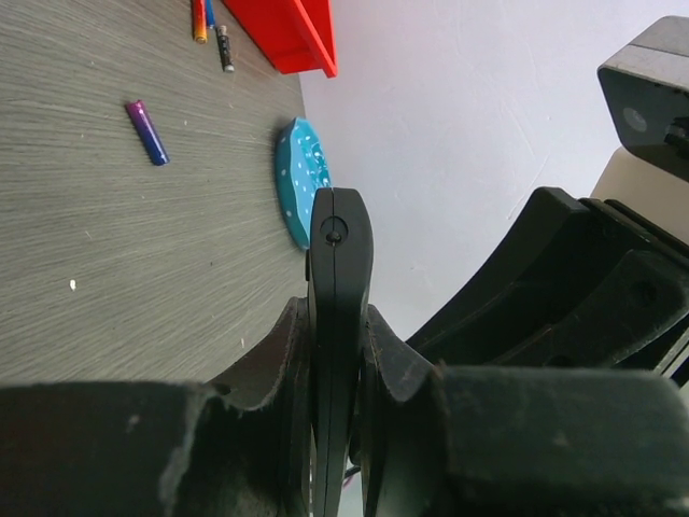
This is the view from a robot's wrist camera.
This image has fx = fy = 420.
Q1. Is the spot at [578, 320] or the spot at [566, 178] the nearer one? Reply in plain English.
A1. The spot at [578, 320], I think.

Q2. The spot at [322, 155] and the spot at [610, 89]: which of them is farther from the lens? Reply in plain English.
A2. I think the spot at [322, 155].

Q3. Let me know the depth of the spot at [518, 195]. Reply in plain English.
A3. Roughly 69.1 cm.

Q4. Could you estimate how far the spot at [53, 101] is from the camera? Reply in plain English.
A4. The spot at [53, 101] sits about 21.6 cm away.

Q5. camera to the spot at [362, 283] distance pls
Reply in plain English.
A5. 9.1 cm.

